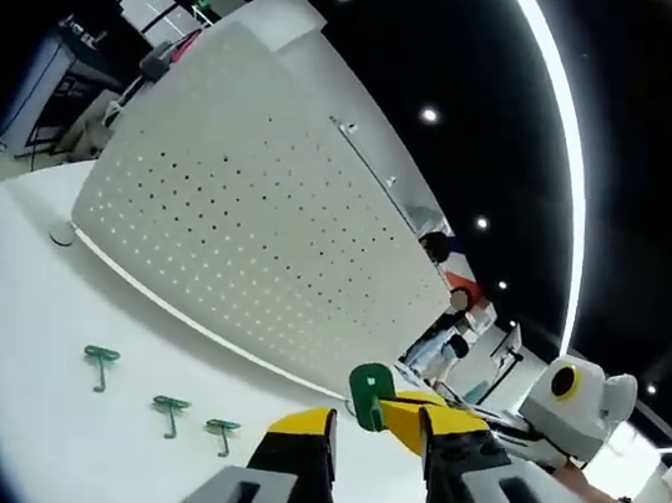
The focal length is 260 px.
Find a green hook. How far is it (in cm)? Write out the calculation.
Pixel: (369, 396)
Edges: (351, 401), (396, 393)
Span in pixels = sqrt((396 - 351)**2 + (401 - 393)**2) = 46 px
Actual span ~ 2.6 cm
Distance from the camera = focal length * actual span / span in pixels = 260 * 2.6 / 46 = 14.7 cm
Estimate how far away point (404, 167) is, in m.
3.105
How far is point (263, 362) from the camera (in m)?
0.445
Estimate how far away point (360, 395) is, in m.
0.141
